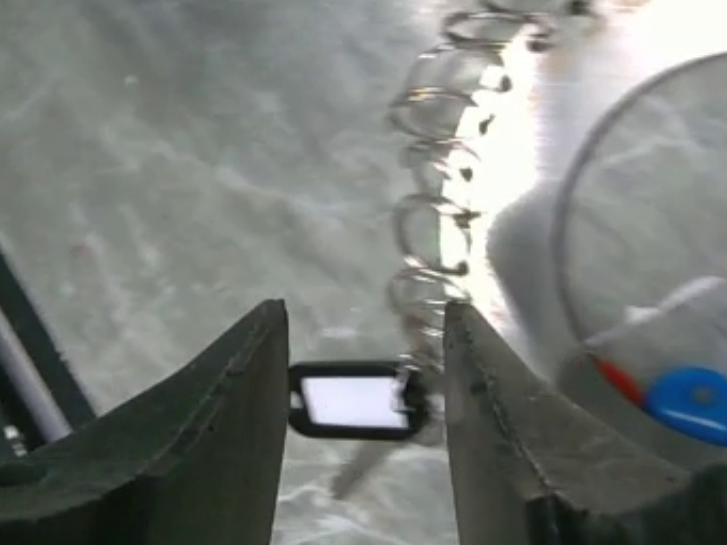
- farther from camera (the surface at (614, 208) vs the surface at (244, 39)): The surface at (244, 39).
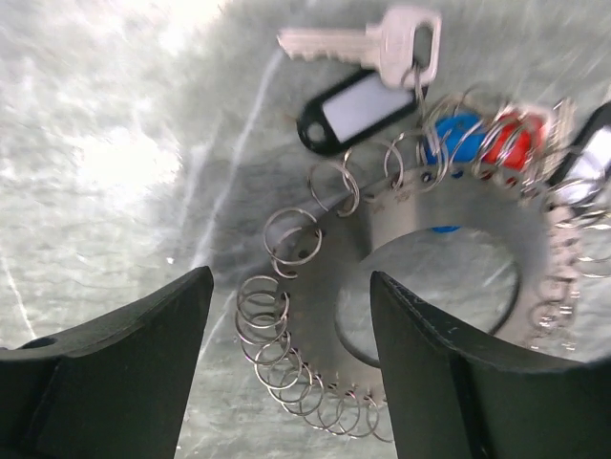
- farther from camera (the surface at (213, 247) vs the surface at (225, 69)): The surface at (213, 247).
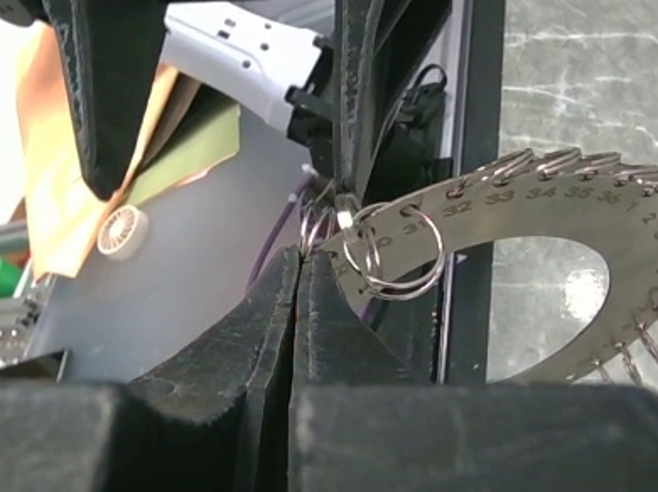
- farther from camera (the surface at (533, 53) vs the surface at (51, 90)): The surface at (51, 90).
